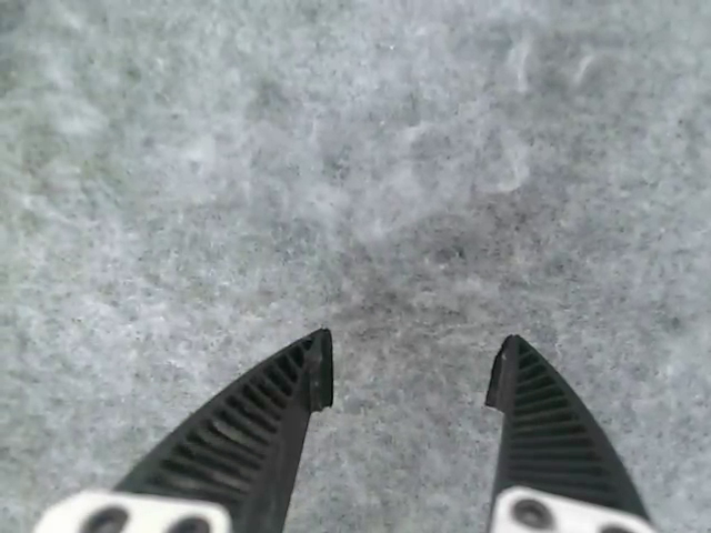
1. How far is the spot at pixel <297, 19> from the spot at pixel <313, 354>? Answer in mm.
As the crow flies, the spot at pixel <297, 19> to the spot at pixel <313, 354> is 87 mm.
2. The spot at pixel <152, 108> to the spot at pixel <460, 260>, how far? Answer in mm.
The distance from the spot at pixel <152, 108> to the spot at pixel <460, 260> is 92 mm.
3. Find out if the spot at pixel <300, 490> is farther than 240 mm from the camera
no
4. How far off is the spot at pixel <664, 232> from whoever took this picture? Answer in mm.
The distance from the camera to the spot at pixel <664, 232> is 143 mm.
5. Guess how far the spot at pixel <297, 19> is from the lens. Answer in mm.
Relative to the camera, the spot at pixel <297, 19> sits at a depth of 133 mm.
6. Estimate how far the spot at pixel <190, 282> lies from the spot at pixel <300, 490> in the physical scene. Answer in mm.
The segment joining the spot at pixel <300, 490> and the spot at pixel <190, 282> has a length of 67 mm.
